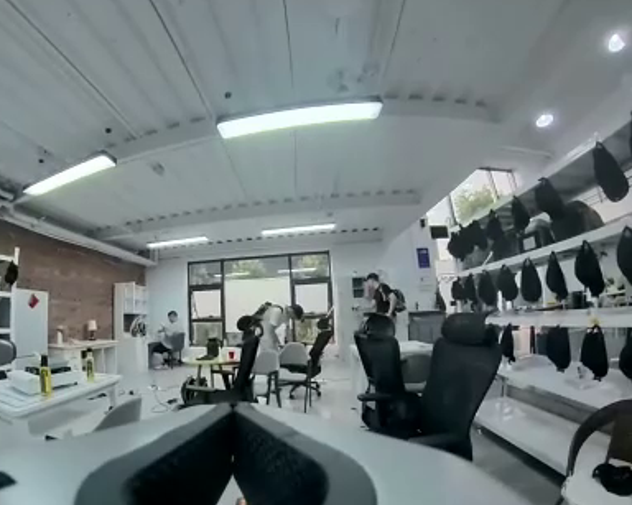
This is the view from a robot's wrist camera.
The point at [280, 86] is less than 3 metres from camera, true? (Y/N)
Y.
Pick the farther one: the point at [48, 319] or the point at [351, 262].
The point at [351, 262].
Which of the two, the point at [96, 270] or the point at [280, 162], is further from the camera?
The point at [96, 270].
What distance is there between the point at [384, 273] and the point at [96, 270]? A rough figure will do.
5.7 metres.
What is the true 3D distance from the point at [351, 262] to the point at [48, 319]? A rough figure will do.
5.5 metres.
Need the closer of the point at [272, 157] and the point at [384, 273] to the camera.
The point at [272, 157].
